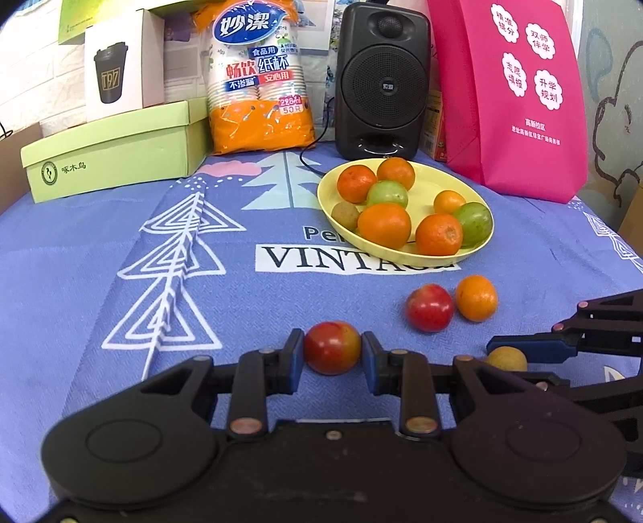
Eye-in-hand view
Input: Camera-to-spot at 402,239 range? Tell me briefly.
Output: 23.9 cm, roughly.
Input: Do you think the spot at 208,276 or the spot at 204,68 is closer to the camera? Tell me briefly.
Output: The spot at 208,276 is closer to the camera.
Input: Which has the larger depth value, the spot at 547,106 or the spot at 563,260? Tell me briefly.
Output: I think the spot at 547,106.
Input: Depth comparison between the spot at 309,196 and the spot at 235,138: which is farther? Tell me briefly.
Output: The spot at 235,138 is deeper.
